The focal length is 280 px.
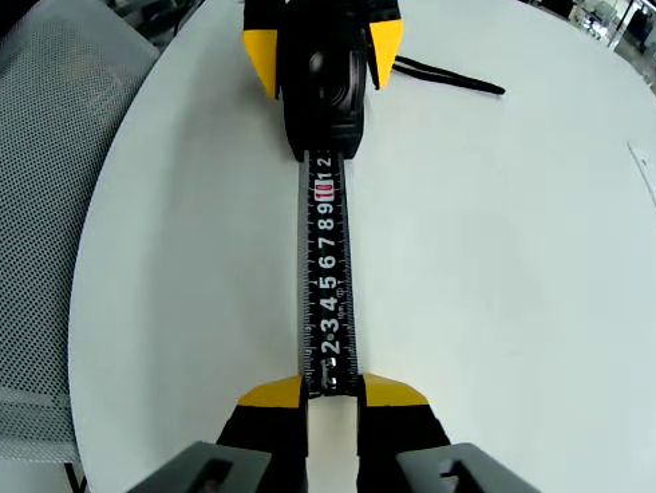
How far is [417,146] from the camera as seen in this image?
0.555ft

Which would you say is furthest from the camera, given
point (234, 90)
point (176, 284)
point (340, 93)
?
point (234, 90)

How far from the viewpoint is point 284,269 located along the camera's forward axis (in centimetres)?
14.4

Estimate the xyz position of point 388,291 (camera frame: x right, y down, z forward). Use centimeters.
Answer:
(3.0, 2.3, 13.8)

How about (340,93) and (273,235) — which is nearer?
(340,93)

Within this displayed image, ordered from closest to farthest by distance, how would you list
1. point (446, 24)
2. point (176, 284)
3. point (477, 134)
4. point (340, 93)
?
point (340, 93) → point (176, 284) → point (477, 134) → point (446, 24)

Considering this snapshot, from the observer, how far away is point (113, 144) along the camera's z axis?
7.47 inches

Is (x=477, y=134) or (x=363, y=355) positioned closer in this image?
(x=363, y=355)

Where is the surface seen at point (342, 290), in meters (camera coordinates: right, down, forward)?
(0.006, 0.020, 0.128)

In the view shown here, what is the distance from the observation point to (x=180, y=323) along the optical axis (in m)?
0.14

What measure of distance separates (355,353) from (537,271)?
0.397ft

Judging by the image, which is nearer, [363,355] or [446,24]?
[363,355]

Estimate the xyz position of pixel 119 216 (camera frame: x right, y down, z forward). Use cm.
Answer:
(-14.8, -2.1, 16.1)

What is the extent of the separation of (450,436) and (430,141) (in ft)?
0.58

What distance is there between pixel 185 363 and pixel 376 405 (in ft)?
0.34

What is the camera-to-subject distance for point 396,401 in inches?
3.17

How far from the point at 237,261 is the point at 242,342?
4.3 centimetres

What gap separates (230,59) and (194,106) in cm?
7.0

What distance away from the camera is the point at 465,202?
0.506ft

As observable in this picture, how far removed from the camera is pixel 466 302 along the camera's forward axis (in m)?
0.13

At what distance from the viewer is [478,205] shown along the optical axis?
15.3 centimetres

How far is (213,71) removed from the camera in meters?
0.21

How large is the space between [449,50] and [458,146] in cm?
14.2
